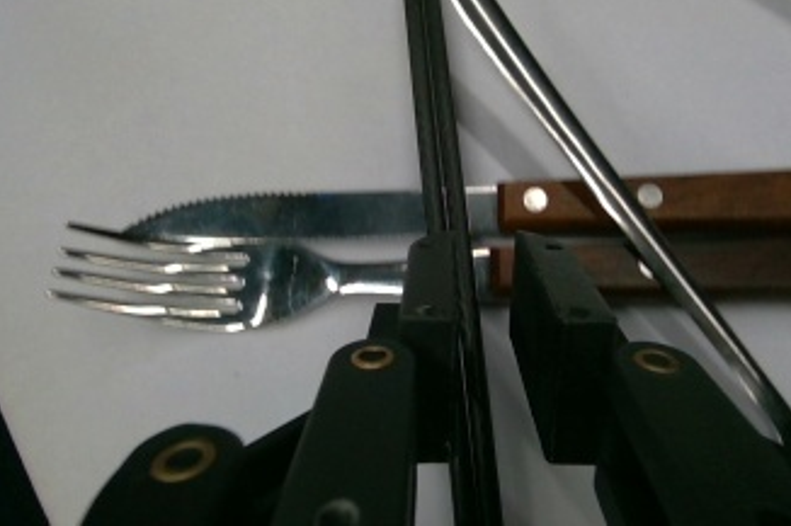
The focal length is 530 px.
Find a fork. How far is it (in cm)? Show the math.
Location: (205, 284)
Edge pixels: (223, 329), (230, 245)
Span in the image = sqrt((230 - 223)**2 + (329 - 245)**2) = 84 px
Real span ~ 2.3 cm
Distance from the camera = focal length * real span / span in the image = 530 * 2.3 / 84 = 14.5 cm
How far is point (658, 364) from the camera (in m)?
0.07
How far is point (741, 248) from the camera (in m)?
0.12
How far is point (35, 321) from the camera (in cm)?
14.2
